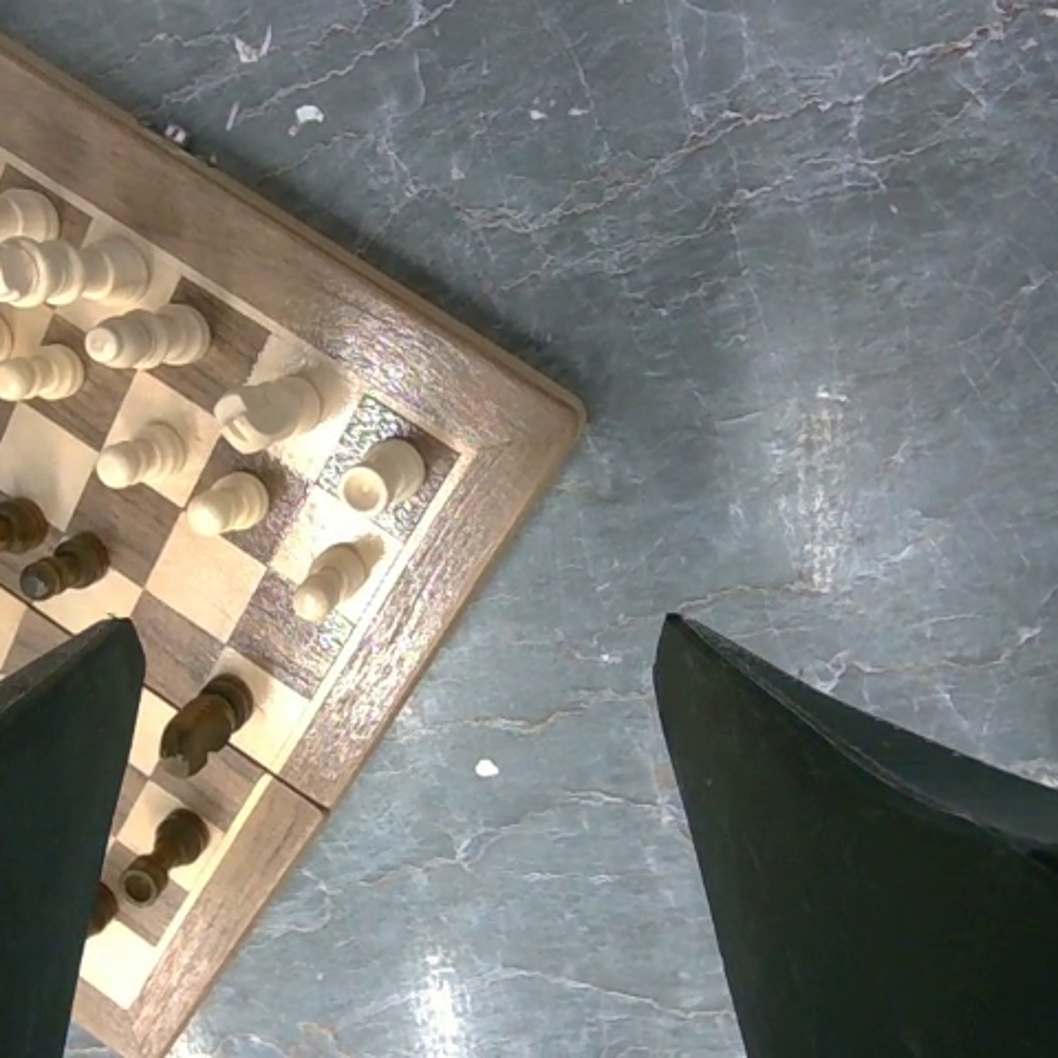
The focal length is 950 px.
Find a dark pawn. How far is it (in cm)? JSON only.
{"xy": [181, 836], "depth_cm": 30.3}
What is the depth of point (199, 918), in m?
0.32
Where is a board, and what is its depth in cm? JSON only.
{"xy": [305, 314], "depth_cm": 25.6}
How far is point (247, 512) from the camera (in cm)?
26.5
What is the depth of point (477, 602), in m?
0.29
